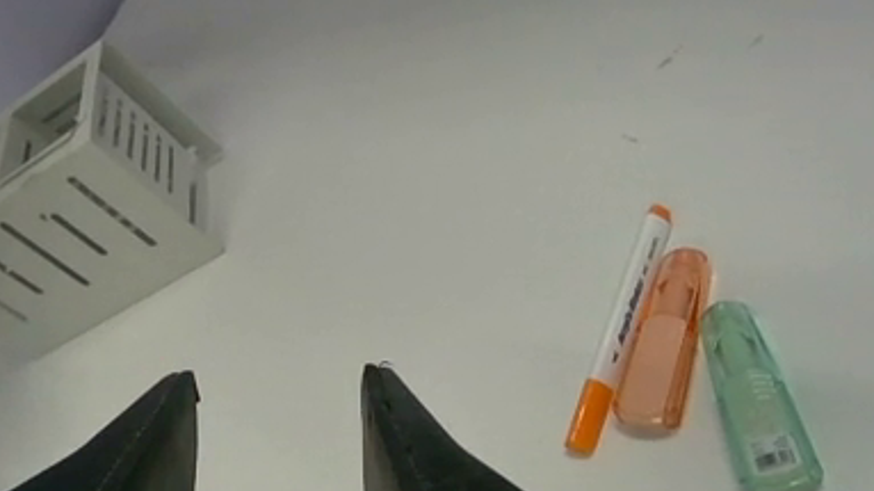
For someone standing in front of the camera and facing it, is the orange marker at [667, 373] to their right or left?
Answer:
Left.
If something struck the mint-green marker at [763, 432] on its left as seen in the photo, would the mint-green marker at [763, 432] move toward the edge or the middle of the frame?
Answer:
The edge.
